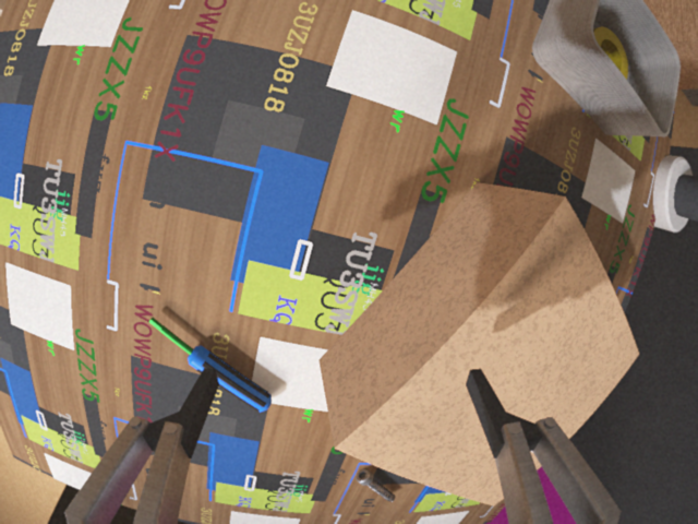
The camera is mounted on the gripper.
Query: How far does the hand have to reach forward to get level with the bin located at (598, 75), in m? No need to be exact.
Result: 0.11 meters.
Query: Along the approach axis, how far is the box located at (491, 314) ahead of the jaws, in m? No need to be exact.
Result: 0.03 meters.
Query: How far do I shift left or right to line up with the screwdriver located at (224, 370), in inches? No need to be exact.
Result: 3 inches to the left.
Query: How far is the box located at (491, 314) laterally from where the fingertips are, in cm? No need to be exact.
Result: 7 centimeters to the right.
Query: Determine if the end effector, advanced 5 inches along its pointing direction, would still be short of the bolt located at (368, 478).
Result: No.
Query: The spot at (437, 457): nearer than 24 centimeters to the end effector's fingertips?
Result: Yes.
